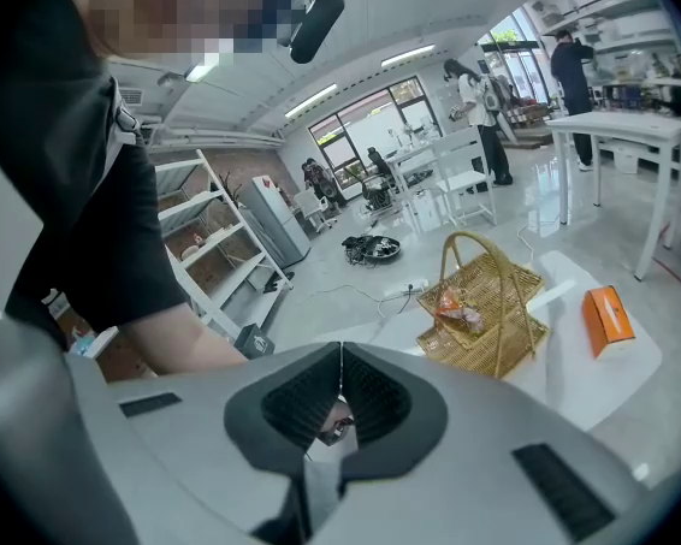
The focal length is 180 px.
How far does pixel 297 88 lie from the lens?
2233 millimetres

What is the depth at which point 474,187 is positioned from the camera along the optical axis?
1399 mm

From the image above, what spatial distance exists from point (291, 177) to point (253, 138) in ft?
5.945

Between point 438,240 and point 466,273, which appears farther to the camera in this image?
point 438,240

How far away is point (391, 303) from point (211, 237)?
5.545ft

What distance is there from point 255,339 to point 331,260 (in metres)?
1.368

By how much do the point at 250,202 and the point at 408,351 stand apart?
108.28 inches

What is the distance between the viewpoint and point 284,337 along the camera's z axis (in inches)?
61.53

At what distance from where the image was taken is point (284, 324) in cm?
173.2

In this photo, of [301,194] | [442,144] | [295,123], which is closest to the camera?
[442,144]

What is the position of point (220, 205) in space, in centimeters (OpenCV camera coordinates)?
(-178.9, -96.6, 231.6)

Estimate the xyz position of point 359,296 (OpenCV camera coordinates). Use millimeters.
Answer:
(155, 202, 1514)

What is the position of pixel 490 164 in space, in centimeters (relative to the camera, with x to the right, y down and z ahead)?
(181.6, -127.1, 157.5)

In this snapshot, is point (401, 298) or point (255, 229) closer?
point (401, 298)

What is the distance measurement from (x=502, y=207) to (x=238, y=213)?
2784 millimetres

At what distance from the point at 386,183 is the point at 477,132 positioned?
5.118 feet

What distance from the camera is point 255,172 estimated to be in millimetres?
3276

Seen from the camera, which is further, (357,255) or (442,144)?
(357,255)

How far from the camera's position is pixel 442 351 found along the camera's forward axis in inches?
16.64

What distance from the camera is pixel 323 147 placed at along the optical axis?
165.80 inches

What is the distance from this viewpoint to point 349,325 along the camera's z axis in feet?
4.284

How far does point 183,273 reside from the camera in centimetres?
112.9

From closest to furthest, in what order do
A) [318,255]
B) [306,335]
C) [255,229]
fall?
[306,335], [255,229], [318,255]
